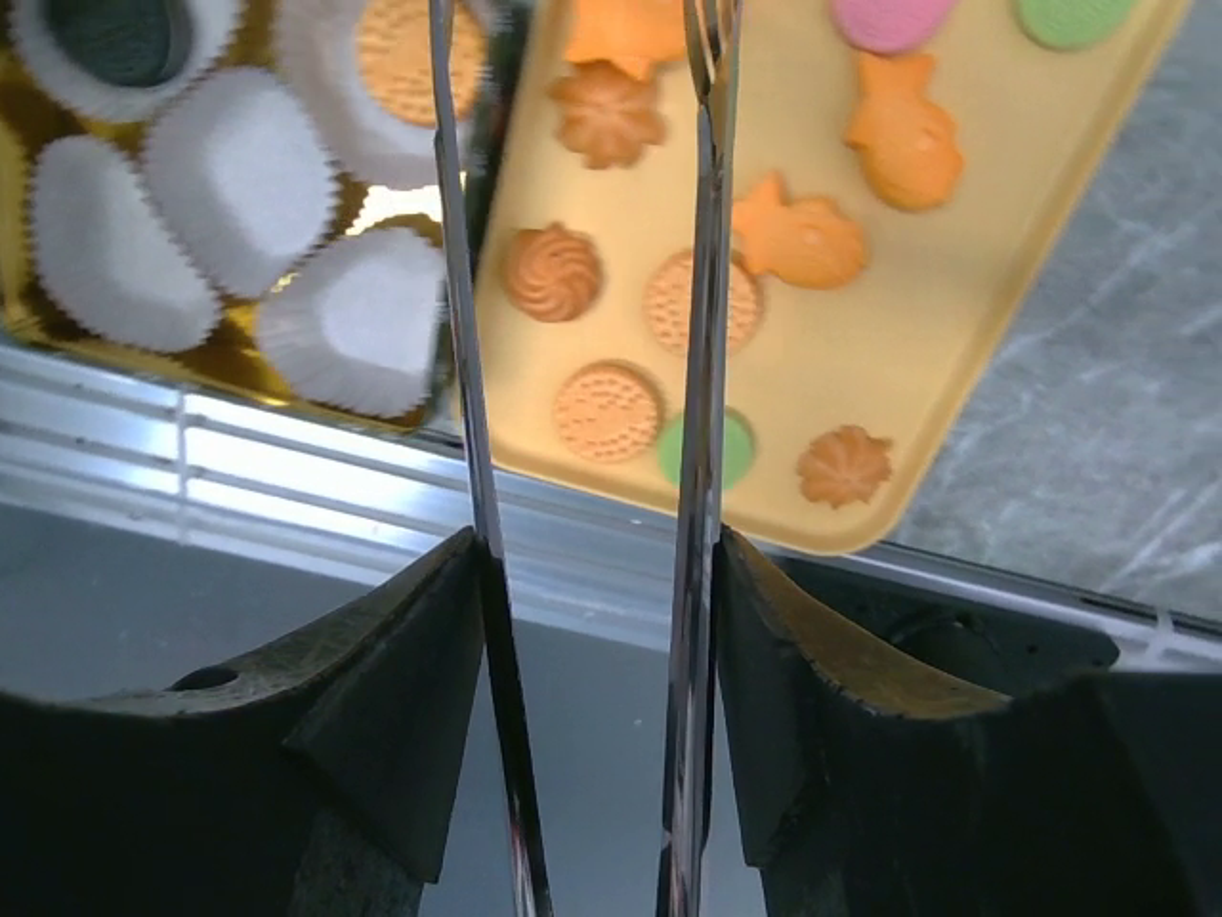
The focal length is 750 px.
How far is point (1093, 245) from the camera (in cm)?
31.6
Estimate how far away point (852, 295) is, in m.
0.325
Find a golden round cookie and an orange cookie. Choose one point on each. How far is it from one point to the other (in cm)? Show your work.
Golden round cookie: pixel (608, 409), depth ≈ 34.1 cm
Orange cookie: pixel (846, 463), depth ≈ 35.3 cm
Offset in the image plane ≈ 11.5 cm
Depth offset = 35.3 − 34.1 = 1.2 cm
Total distance = √(offset in the image plane² + depth offset²) = √(11.5² + 1.2²) = 11.6 cm
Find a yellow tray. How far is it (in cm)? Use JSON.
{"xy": [888, 352], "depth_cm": 33.6}
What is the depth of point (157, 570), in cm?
40.0
